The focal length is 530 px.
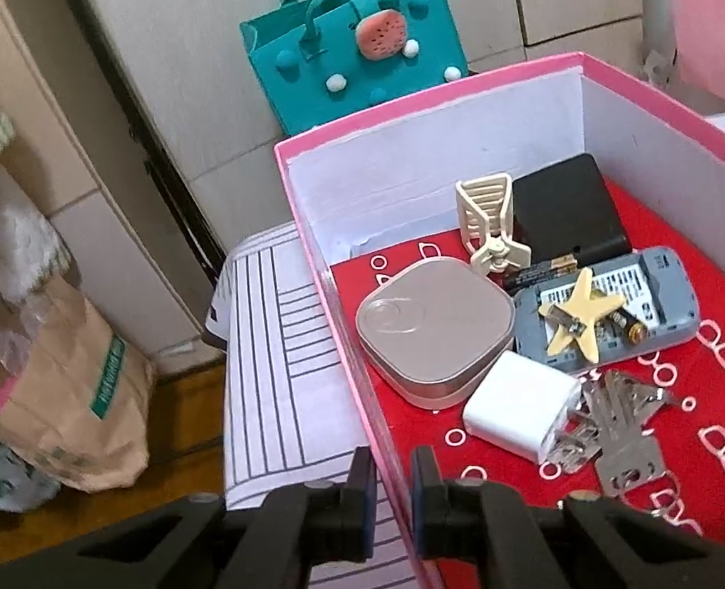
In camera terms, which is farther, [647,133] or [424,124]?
[424,124]

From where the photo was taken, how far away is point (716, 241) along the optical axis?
23.9 cm

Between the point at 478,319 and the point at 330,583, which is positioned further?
the point at 478,319

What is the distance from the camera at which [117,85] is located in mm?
816

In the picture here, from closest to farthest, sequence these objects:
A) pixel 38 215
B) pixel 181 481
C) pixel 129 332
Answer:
1. pixel 38 215
2. pixel 181 481
3. pixel 129 332

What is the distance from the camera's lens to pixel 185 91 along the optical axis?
80.8cm

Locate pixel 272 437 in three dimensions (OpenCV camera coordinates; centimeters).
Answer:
(-5.1, 7.9, 28.5)

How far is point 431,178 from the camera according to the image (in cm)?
33.0

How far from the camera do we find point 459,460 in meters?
0.236

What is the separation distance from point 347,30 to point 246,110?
269mm

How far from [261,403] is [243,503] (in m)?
0.065

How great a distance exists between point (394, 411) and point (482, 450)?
0.050 meters

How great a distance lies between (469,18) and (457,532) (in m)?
0.995

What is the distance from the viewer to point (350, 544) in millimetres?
92

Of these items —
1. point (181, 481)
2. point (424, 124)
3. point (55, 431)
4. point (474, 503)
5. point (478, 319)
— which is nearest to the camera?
point (474, 503)

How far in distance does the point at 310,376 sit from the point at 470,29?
0.846m

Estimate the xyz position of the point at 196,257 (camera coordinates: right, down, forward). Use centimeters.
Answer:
(-41.3, -9.6, 128.3)

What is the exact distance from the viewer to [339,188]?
319 millimetres

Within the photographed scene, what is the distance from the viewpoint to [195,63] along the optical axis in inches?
30.90

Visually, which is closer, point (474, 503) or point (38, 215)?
point (474, 503)

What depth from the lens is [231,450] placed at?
28.8 centimetres

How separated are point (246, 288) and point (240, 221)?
2.085 ft

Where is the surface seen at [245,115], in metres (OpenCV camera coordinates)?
(-0.203, -0.311, 0.870)
